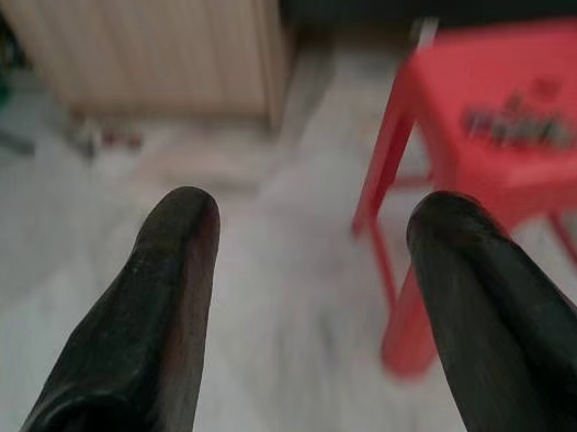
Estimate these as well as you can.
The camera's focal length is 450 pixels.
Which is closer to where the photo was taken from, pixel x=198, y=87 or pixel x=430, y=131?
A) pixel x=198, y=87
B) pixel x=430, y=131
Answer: B)
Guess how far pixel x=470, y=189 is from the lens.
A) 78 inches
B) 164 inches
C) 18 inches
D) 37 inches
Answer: C)
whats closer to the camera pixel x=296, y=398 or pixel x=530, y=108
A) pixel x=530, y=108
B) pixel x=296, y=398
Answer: A)
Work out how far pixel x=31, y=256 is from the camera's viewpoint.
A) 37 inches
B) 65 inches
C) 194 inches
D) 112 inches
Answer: A)
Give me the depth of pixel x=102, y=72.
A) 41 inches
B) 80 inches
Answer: A)
